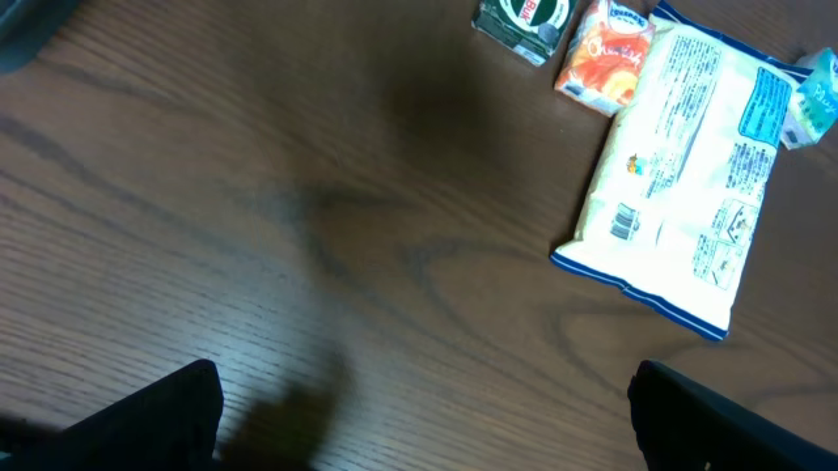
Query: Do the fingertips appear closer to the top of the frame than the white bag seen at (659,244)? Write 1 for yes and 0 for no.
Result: 0
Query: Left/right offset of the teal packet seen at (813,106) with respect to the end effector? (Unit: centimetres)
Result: 32.0 cm to the right
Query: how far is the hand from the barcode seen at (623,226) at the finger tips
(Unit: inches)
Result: 9.8 in
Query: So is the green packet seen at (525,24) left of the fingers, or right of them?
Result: right
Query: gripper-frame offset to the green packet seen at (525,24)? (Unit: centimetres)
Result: 7.2 cm to the right / 7.6 cm up / 25.5 cm forward
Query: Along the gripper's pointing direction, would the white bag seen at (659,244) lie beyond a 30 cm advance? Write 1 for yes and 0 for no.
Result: 0
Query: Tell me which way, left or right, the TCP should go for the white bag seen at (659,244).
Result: right
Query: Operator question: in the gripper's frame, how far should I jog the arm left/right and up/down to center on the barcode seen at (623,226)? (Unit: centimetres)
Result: 14.1 cm to the right / 5.1 cm down
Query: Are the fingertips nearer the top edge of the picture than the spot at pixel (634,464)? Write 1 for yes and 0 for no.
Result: 1
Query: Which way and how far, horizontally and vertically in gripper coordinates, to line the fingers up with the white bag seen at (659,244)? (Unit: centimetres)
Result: 16.5 cm to the right / 6.1 cm down
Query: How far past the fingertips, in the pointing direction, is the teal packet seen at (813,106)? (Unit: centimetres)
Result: 28.6 cm
